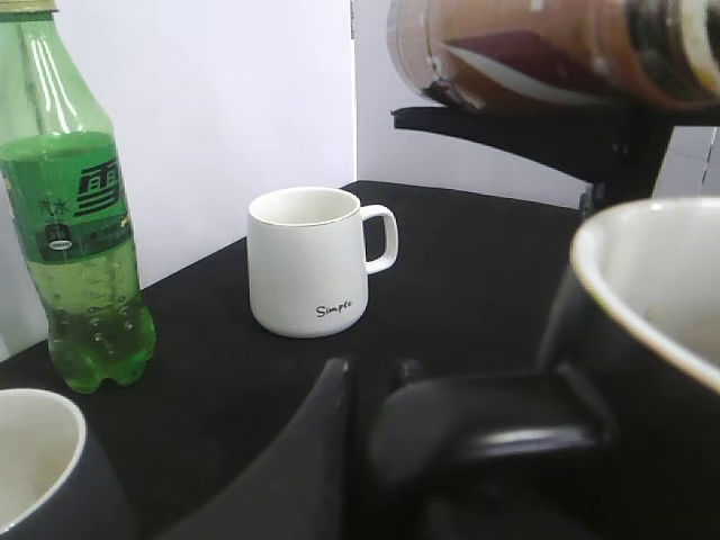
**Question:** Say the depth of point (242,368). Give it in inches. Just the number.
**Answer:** 14.6

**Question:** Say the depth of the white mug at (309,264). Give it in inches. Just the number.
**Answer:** 15.2

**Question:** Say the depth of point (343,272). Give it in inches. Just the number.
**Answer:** 15.7

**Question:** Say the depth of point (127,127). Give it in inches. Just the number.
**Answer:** 17.5

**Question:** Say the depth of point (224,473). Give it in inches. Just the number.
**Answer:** 11.3

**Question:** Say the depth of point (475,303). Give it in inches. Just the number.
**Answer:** 17.5

